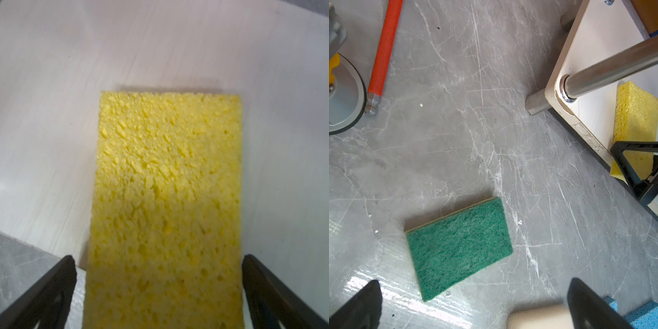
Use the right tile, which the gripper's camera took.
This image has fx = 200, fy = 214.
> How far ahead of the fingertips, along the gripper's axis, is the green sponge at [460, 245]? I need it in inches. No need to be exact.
4in.
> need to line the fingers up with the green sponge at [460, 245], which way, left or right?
Left.
